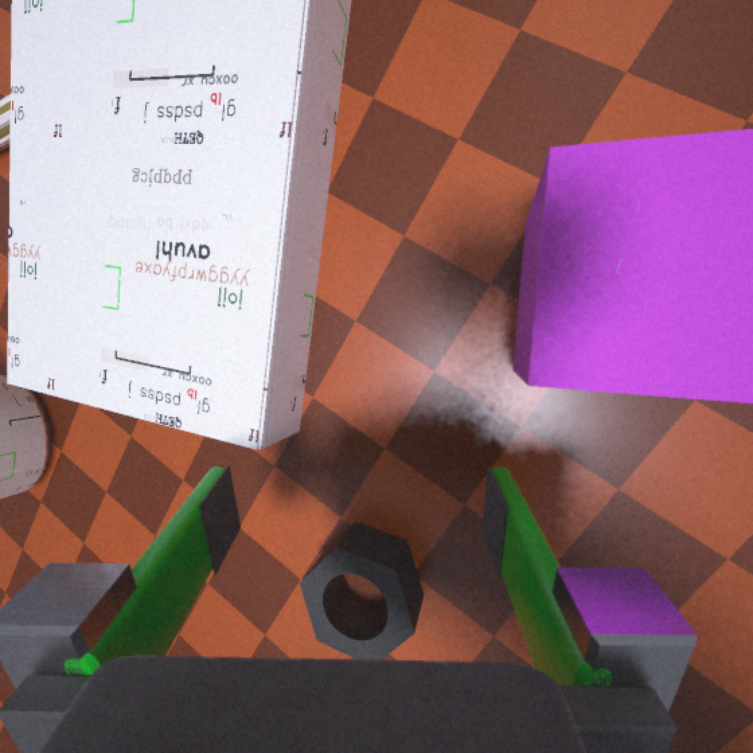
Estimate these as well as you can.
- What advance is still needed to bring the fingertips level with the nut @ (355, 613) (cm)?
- ~0.7 centimetres
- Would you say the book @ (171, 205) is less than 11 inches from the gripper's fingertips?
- Yes
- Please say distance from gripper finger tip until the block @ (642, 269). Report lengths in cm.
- ~9.4 centimetres
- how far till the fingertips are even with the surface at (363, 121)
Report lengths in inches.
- ~2.5 inches
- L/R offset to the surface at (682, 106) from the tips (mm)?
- 95 millimetres to the right
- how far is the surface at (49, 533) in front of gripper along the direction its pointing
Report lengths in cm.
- ~6.1 centimetres
